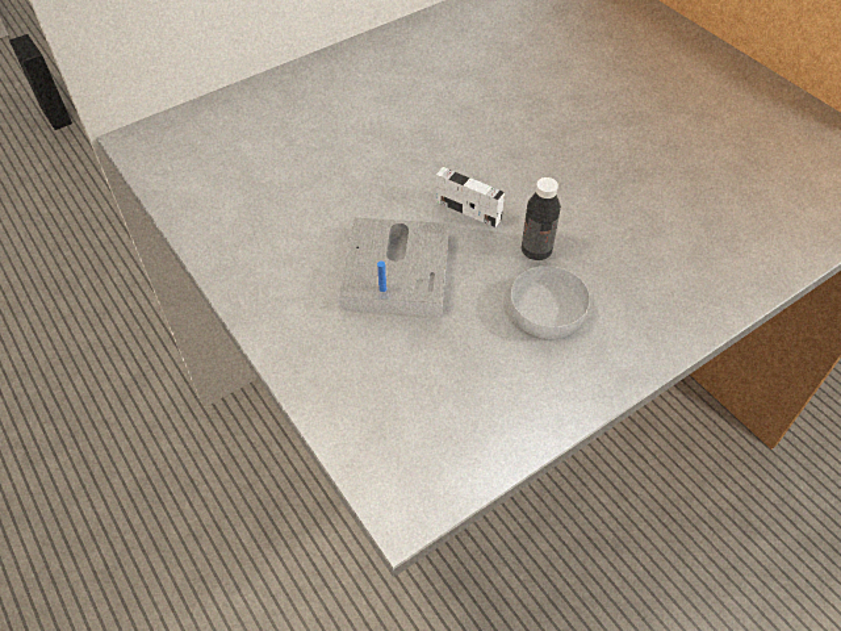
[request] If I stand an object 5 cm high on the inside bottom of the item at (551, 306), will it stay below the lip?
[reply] No
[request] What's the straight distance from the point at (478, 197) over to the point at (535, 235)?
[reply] 12 cm
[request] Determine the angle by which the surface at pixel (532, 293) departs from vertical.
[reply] 90 degrees
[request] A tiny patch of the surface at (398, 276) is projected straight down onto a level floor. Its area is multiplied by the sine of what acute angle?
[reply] 90 degrees
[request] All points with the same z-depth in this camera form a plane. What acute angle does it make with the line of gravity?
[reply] 52 degrees
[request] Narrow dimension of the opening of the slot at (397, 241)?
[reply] 3 cm
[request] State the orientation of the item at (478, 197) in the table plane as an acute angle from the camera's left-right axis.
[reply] 32 degrees
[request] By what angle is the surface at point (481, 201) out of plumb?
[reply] 1 degree
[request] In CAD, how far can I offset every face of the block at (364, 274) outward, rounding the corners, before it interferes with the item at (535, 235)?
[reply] 12 cm
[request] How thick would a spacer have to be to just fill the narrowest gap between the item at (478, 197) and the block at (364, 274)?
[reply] 6 cm
